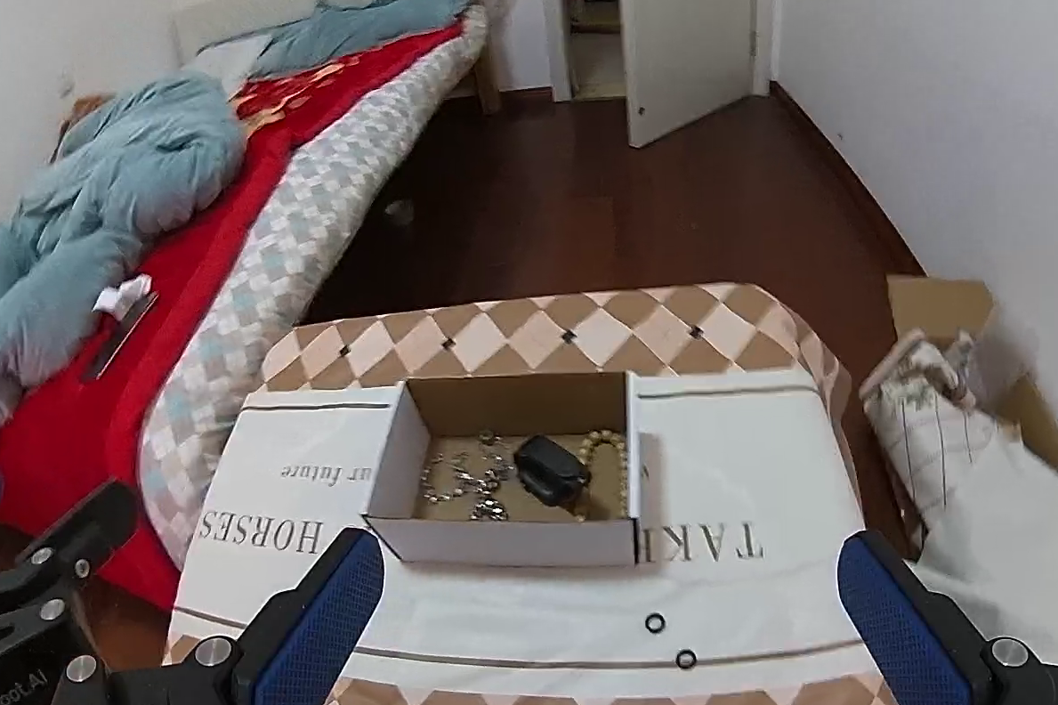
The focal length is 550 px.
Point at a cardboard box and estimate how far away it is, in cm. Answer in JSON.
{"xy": [437, 419], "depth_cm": 43.6}
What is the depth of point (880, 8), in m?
1.08
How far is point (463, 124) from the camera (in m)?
2.09
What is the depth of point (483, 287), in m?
1.32
